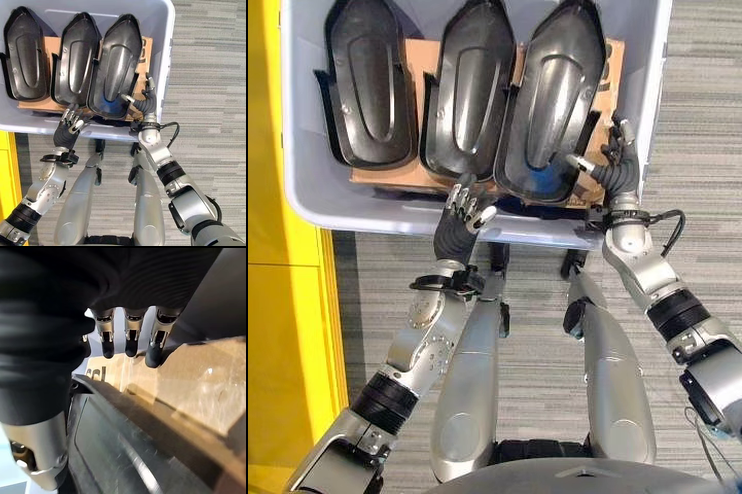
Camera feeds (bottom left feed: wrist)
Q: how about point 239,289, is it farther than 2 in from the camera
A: Yes.
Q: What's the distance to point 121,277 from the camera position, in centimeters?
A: Roughly 6.0 cm.
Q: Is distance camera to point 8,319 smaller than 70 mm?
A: Yes.
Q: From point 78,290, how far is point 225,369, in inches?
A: Roughly 3.3 in.
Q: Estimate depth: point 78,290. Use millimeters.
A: Roughly 48 mm.
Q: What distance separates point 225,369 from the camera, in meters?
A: Roughly 0.089 m.
